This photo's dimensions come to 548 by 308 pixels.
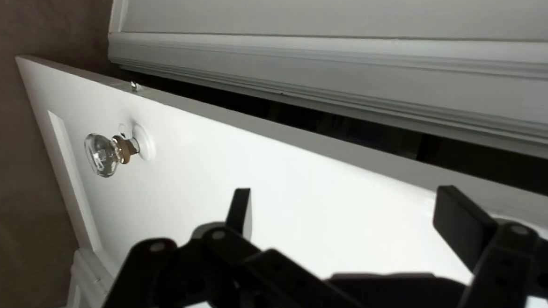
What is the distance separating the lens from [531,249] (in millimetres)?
103

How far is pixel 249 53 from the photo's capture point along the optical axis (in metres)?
0.585

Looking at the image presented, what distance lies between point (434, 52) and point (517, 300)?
0.381 m

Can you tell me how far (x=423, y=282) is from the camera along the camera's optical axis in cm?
9.3

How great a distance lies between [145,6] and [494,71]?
2.464 ft

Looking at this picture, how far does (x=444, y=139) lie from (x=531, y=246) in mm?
325

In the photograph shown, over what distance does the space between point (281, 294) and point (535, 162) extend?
14.94 inches

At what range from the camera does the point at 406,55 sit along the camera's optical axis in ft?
1.376

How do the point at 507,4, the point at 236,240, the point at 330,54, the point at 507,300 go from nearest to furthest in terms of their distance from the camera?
the point at 507,300 < the point at 236,240 < the point at 507,4 < the point at 330,54

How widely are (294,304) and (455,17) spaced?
0.404 meters

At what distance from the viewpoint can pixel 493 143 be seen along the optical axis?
0.362m

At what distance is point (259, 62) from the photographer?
573 mm

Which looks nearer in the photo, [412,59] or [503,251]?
[503,251]

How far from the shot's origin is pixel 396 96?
433mm

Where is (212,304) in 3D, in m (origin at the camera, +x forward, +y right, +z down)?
(0.115, -0.020, 0.050)

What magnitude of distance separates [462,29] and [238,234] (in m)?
0.378

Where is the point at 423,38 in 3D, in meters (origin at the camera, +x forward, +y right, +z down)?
(0.404, 0.177, -0.137)

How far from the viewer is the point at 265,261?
0.094 metres

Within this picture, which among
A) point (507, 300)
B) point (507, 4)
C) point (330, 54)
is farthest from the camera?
point (330, 54)

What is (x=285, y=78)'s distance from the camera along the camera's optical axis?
542 millimetres

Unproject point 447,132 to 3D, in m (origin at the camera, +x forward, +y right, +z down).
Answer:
(0.394, 0.200, -0.025)

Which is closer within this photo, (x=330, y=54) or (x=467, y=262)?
(x=467, y=262)

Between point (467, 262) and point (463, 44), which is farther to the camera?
point (463, 44)
